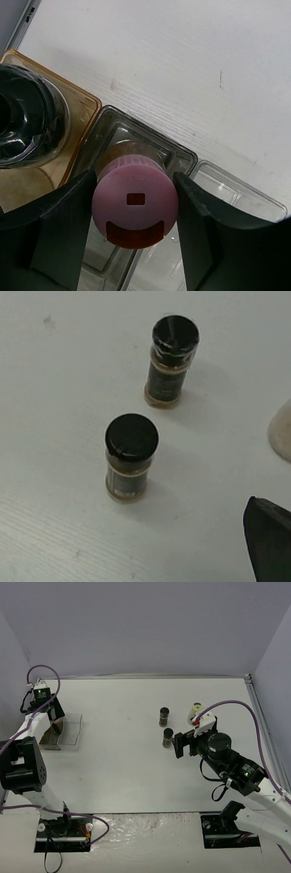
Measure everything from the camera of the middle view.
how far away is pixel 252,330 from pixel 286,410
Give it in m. 0.138
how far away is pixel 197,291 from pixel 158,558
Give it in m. 0.330
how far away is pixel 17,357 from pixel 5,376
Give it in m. 0.027
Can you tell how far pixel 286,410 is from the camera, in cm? 42.2
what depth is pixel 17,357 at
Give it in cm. 47.1
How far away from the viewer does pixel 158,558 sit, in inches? 15.2
